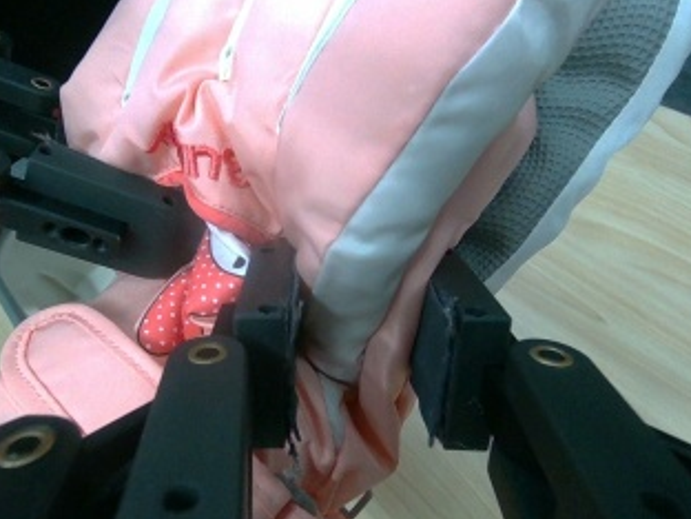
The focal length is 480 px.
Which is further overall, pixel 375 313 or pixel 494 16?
pixel 375 313

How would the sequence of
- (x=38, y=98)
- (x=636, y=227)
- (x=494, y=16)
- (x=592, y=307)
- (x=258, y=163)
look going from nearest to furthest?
(x=494, y=16) → (x=258, y=163) → (x=38, y=98) → (x=592, y=307) → (x=636, y=227)

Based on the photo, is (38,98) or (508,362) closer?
(508,362)

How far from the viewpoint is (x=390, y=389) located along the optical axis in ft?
0.301

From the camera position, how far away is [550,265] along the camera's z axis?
0.337 m

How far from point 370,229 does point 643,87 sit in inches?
2.63

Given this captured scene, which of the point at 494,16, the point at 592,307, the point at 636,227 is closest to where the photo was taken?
the point at 494,16

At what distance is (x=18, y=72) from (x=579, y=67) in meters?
0.131

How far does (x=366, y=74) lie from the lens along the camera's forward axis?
71mm

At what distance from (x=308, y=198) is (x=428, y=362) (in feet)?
0.115

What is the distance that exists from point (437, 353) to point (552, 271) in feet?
0.925

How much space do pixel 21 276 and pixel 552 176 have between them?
342 millimetres

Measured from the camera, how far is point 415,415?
0.293 meters

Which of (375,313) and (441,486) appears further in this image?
(441,486)

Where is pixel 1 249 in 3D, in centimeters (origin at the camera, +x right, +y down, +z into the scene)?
(-22.8, -0.6, 29.8)

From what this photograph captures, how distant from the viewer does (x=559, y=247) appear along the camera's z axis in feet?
1.125

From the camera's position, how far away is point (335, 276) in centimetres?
8.0

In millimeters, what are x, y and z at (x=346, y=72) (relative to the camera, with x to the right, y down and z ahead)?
(0, -29, 73)

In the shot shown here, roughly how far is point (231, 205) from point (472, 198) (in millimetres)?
44

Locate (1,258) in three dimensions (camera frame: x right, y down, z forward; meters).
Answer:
(-0.227, -0.001, 0.296)

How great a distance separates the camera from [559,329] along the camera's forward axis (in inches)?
12.31

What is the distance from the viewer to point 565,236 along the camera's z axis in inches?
13.66

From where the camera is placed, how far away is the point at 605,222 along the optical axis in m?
0.349
